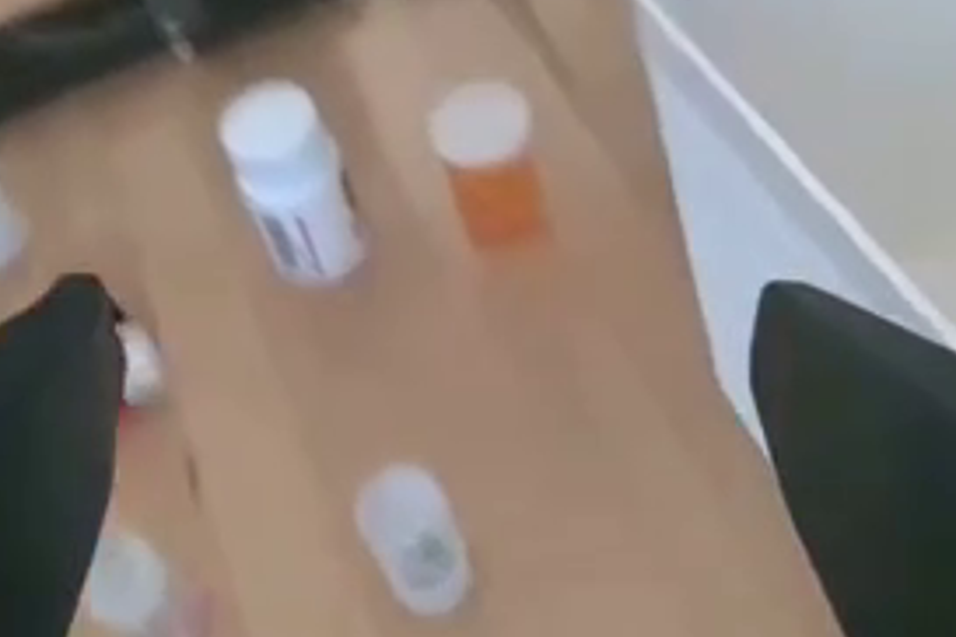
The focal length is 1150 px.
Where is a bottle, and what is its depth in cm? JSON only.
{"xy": [285, 155], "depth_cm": 49.6}
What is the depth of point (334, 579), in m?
0.448
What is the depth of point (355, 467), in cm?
47.9
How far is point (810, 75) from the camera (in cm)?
37.2
